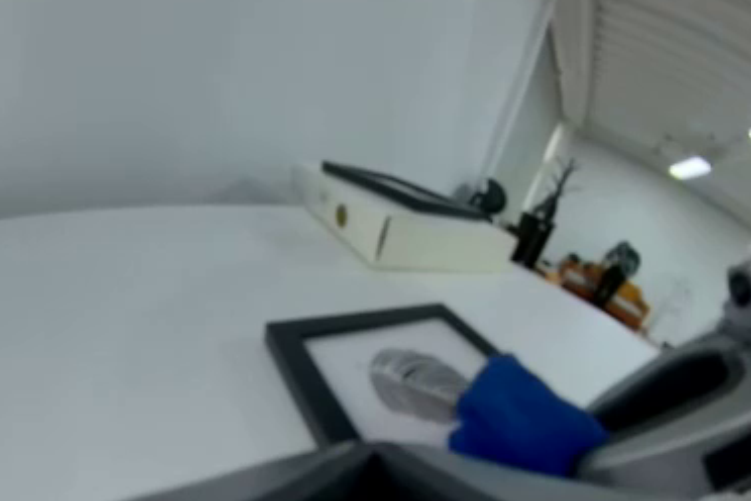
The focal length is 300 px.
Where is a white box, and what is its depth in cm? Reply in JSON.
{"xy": [388, 233], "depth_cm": 29.2}
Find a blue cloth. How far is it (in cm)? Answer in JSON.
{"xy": [517, 423], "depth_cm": 11.0}
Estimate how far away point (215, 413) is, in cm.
12.3
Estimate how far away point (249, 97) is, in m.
0.411
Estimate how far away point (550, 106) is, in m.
2.664
